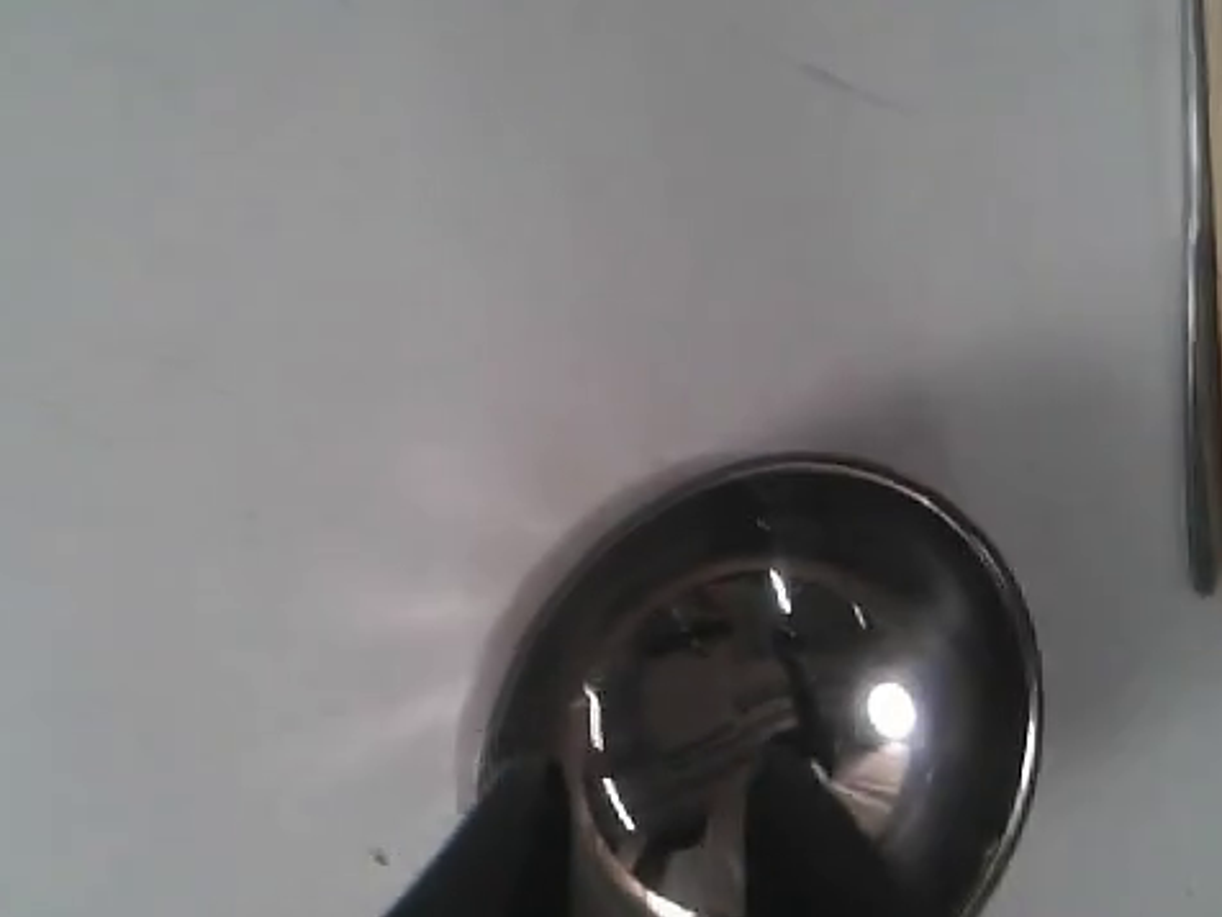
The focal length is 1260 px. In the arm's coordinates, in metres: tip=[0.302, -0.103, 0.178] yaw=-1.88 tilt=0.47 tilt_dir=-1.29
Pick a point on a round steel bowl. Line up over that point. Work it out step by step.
Round steel bowl: pixel (907, 607)
Spot straight below the gripper: (351, 584)
Error right in the picture ≈ 0.113 m
Error up in the picture ≈ -0.005 m
Picture right, in the arm's axes = (cos(yaw), sin(yaw)) = (cos(-1.88), sin(-1.88)) = (-0.304, -0.953)
Picture up, in the arm's axes = (-sin(yaw), cos(yaw)) = (0.953, -0.304)
Move = error right · picture right + error up · picture up = 0.113 · (-0.304, -0.953) + (-0.005) · (0.953, -0.304) = (-0.039, -0.106) m
New position = tip + move = (0.302, -0.103) + (-0.039, -0.106) = (0.263, -0.209) m
Distance to move = √((-0.039)² + (-0.106)²) = 0.113 m
Lined up to begin with (within 0.02 m)? 0.113 ≥ 0.02, so no
